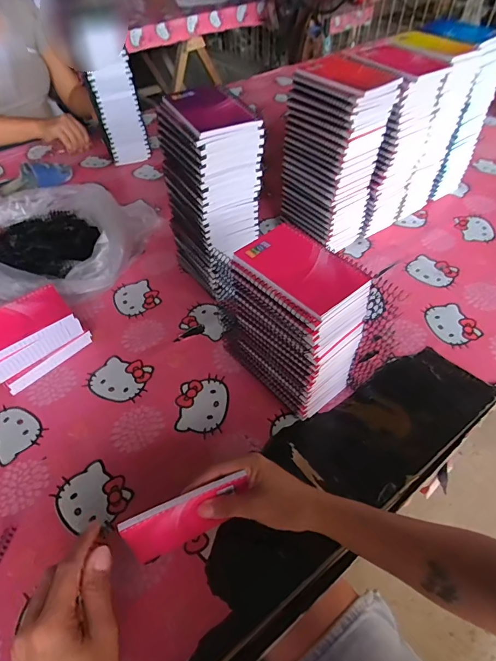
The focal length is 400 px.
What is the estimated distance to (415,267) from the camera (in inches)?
28.44

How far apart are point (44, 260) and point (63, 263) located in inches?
1.37

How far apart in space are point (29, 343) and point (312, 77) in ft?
1.793

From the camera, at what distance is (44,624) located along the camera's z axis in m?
0.296

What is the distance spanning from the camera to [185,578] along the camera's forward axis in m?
0.416

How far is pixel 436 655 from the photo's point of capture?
1.097 m

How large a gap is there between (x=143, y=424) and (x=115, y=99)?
774 mm

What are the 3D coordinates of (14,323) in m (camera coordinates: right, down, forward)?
(-0.325, -0.010, 0.554)

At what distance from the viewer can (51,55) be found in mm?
1188

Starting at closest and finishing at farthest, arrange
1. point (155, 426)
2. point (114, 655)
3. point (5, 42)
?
point (114, 655) < point (155, 426) < point (5, 42)

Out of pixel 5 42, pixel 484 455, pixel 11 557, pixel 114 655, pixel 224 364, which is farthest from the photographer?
pixel 484 455

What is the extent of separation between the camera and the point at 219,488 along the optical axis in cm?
40.4

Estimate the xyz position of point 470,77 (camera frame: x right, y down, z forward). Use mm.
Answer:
(362, -412, 648)

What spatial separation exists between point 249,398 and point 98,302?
0.322 metres

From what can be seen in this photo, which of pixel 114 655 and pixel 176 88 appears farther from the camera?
pixel 176 88

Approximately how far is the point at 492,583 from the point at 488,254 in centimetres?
59.5

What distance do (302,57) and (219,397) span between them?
228.6 centimetres

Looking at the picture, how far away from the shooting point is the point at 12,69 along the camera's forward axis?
1.125m

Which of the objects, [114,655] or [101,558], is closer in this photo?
[114,655]

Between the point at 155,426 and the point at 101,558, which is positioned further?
the point at 155,426

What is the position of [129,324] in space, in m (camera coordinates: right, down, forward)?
(-0.194, -0.009, 0.650)

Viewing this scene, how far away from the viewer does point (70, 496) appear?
0.473 m

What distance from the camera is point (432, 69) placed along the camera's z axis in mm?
600
